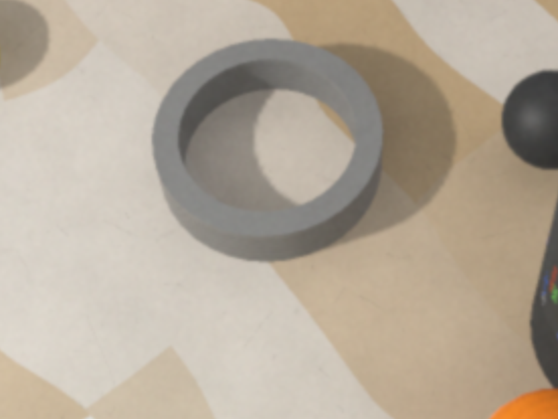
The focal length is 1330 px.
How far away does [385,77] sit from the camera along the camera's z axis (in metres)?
0.60

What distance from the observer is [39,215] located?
0.58 m

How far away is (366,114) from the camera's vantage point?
566mm

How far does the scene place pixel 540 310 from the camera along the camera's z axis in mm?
508

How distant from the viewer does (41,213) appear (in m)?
0.58

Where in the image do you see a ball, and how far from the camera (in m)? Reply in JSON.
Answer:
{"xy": [542, 118], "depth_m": 0.542}

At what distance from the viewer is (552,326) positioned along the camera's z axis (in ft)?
1.62
